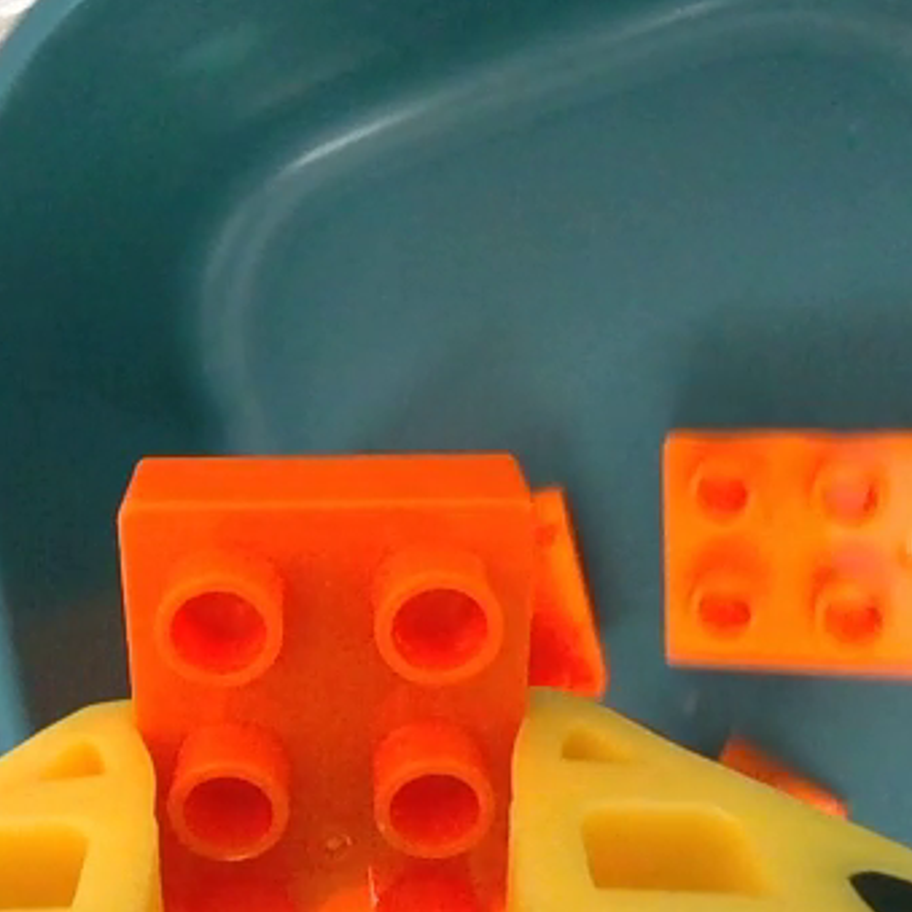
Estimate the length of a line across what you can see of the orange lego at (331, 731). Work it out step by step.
Real span ≈ 3.0 cm
Endpoints: (141, 731), (517, 731)
Apparent span = 517 - 141 = 376 px
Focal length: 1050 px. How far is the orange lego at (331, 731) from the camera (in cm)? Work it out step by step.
Depth = focal length * real span / apparent span = 1050 * 3.0 / 376 = 8.4 cm
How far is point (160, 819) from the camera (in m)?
0.079
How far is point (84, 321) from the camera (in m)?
0.163
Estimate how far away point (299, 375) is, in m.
0.189
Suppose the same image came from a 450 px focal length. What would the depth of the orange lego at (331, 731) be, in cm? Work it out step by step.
Depth = focal length * real span / apparent span = 450 * 3.0 / 376 = 3.6 cm
